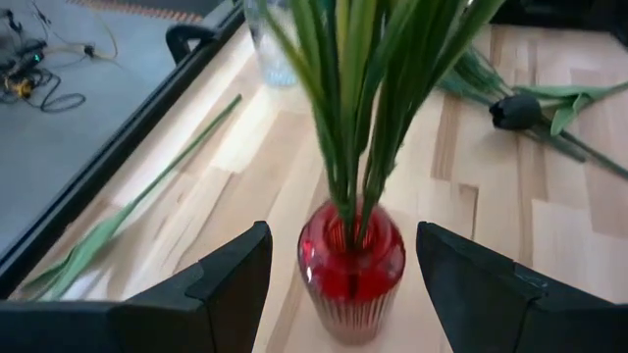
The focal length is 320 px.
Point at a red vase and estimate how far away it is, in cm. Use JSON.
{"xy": [351, 276], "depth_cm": 13.1}
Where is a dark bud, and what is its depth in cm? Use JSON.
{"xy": [515, 112], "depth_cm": 28.9}
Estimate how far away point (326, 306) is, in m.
0.15
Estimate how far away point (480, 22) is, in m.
0.07
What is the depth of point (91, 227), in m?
0.30
